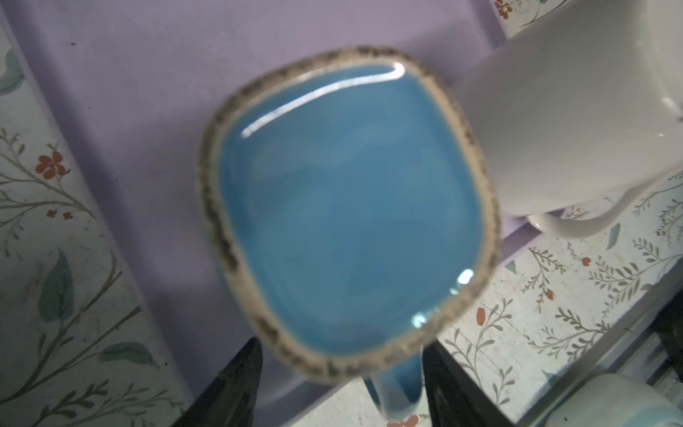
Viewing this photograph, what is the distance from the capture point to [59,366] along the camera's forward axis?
11.4 centimetres

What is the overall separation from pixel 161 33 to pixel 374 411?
23.7 cm

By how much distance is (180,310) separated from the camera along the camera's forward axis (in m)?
0.12

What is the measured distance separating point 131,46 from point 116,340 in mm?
144

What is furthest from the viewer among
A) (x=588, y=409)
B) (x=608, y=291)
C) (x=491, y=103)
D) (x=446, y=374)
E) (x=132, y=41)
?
(x=608, y=291)

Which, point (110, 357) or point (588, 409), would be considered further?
point (588, 409)

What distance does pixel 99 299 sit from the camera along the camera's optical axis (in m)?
0.12

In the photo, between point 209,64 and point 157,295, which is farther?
point 209,64

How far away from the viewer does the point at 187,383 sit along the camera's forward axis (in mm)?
114

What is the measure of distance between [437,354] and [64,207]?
18.2 centimetres

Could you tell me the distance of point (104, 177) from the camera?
12.0 centimetres

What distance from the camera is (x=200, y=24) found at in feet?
0.46

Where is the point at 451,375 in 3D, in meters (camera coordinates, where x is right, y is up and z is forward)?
(0.033, -0.046, 0.072)

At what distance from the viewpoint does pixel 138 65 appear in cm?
13.0

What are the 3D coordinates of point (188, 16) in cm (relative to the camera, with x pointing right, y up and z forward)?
(-8.9, 10.6, 13.8)

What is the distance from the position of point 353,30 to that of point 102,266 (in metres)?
0.19

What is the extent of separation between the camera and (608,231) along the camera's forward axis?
19.7 centimetres

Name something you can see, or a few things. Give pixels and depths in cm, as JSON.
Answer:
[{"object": "white mug", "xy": [573, 110], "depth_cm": 7.8}]
